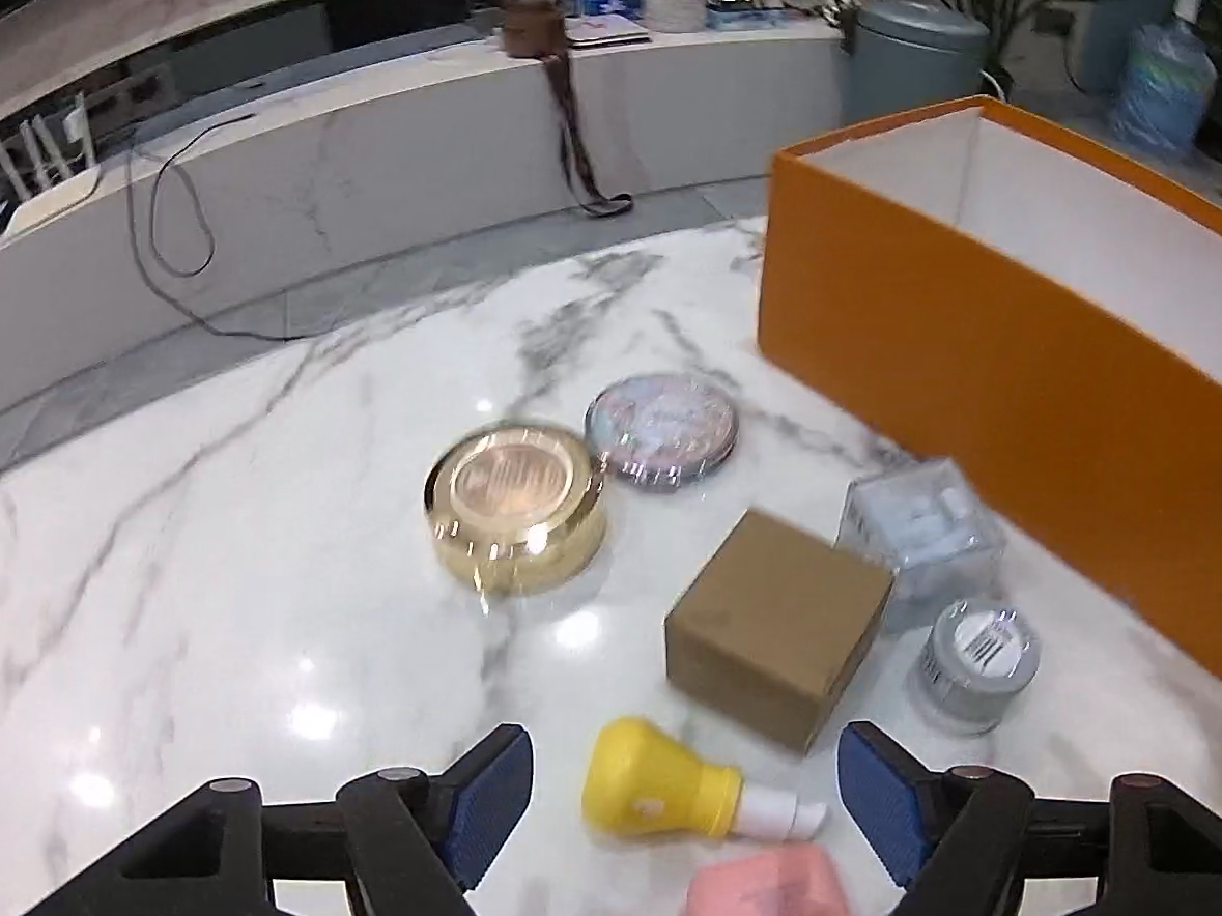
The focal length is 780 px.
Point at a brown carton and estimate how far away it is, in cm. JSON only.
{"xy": [770, 632], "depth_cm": 24.0}
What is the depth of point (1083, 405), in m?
0.265
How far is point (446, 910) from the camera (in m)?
0.069
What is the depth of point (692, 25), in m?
1.195
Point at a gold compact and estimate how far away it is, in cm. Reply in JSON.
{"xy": [516, 520], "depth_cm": 29.0}
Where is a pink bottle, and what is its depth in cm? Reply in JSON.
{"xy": [782, 898], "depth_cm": 19.1}
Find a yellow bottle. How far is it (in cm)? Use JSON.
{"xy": [643, 786], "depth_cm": 22.0}
